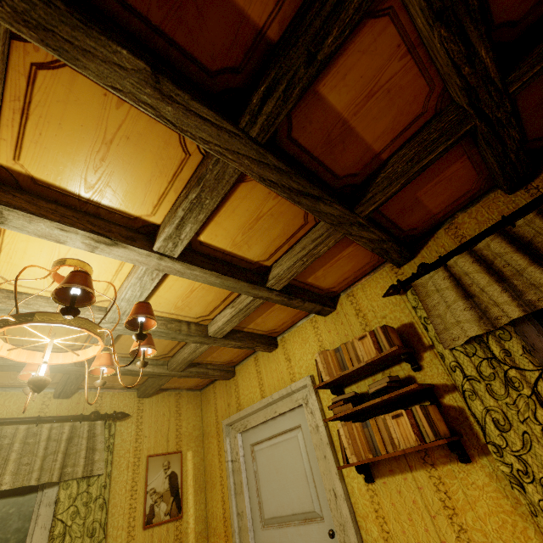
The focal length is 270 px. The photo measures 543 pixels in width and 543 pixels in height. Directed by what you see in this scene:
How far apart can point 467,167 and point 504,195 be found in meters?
0.39

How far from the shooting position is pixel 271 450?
2781mm

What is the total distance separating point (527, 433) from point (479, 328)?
20.8 inches

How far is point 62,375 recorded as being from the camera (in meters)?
2.76

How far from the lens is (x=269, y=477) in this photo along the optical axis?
2.71m

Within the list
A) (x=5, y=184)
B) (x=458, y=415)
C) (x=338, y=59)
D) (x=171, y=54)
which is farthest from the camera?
(x=458, y=415)

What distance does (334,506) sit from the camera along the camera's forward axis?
211 cm

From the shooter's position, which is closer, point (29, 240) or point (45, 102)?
point (45, 102)

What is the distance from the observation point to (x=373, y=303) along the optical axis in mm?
2336

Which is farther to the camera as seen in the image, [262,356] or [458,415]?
[262,356]

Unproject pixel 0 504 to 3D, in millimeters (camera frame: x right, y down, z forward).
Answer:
(-2328, 2000, 2332)

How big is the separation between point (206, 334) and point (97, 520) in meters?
1.97

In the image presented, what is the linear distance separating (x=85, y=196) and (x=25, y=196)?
0.76 feet

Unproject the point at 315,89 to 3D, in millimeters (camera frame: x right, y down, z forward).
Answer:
(189, -789, 1177)

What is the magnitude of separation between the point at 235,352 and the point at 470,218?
262 cm

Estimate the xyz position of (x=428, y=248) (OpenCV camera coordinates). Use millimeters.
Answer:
(1228, -182, 2119)

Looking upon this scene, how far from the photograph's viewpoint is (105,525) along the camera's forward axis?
2.53 metres

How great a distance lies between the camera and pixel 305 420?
2.59m

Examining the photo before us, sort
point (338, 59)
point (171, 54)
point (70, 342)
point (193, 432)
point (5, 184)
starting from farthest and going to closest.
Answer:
point (193, 432)
point (70, 342)
point (5, 184)
point (338, 59)
point (171, 54)

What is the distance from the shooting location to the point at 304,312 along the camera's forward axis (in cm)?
279

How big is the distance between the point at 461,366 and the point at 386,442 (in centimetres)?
68

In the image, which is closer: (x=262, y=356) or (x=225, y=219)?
(x=225, y=219)

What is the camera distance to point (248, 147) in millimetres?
1187
